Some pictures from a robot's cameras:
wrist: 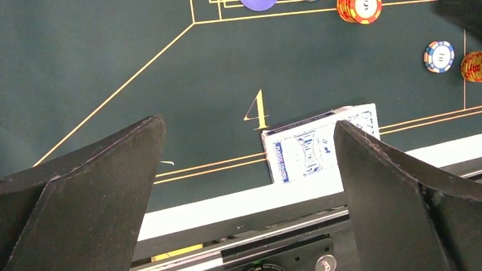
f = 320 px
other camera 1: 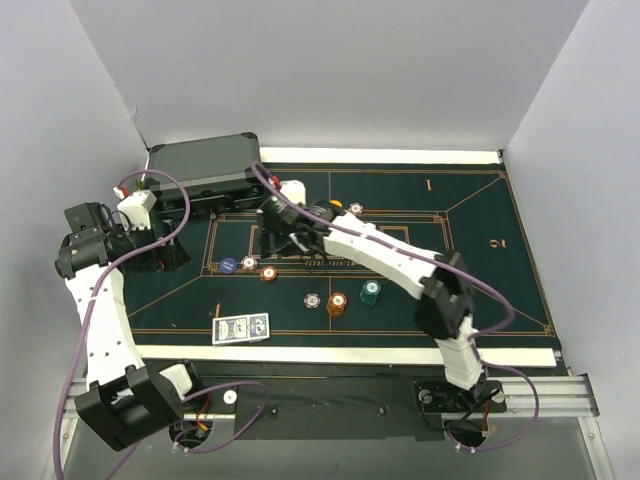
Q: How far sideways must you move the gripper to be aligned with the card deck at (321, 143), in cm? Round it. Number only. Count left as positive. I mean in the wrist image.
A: -7
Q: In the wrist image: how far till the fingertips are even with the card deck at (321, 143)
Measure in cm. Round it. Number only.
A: 10
